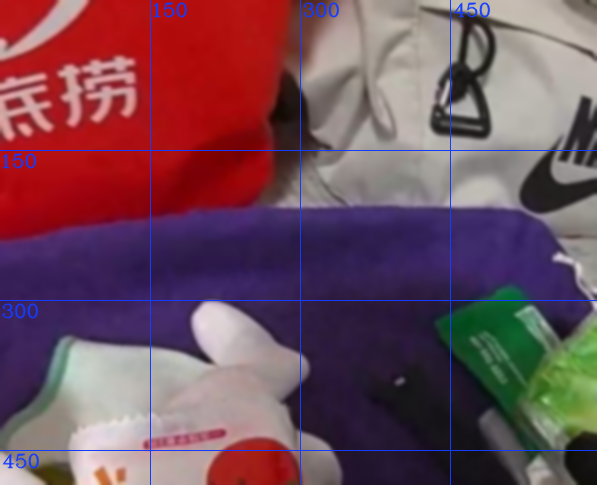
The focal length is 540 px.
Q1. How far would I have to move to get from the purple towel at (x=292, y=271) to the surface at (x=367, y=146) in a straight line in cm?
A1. 8.5cm

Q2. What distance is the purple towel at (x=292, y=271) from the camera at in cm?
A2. 24.5cm

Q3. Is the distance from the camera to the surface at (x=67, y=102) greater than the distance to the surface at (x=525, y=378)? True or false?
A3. False

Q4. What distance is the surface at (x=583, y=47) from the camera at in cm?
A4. 27.3cm

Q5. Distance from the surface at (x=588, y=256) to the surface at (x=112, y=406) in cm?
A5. 31.5cm

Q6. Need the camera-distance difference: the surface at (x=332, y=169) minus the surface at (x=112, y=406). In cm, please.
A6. 13.6cm

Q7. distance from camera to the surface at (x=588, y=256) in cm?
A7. 33.5cm

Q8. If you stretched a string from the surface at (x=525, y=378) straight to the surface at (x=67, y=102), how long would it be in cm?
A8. 22.2cm

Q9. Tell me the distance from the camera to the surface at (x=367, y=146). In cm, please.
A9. 28.2cm

